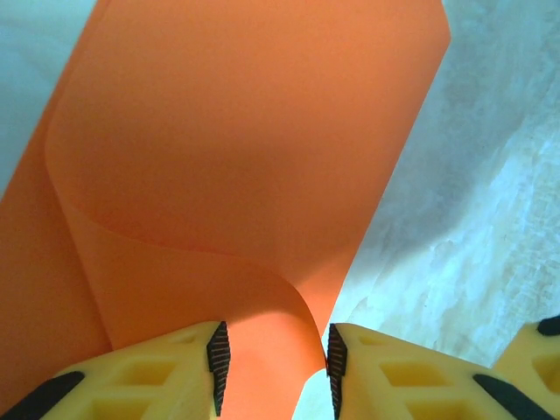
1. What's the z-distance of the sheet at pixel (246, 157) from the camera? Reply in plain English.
In camera coordinates, the sheet at pixel (246, 157) has a depth of 9 cm.
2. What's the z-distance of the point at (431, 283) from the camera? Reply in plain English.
In camera coordinates, the point at (431, 283) has a depth of 17 cm.
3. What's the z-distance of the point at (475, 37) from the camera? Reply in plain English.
In camera coordinates, the point at (475, 37) has a depth of 14 cm.
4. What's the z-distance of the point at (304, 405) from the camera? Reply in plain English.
In camera coordinates, the point at (304, 405) has a depth of 13 cm.
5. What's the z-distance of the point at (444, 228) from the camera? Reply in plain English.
In camera coordinates, the point at (444, 228) has a depth of 17 cm.
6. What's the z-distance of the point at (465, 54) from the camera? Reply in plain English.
In camera coordinates, the point at (465, 54) has a depth of 14 cm.
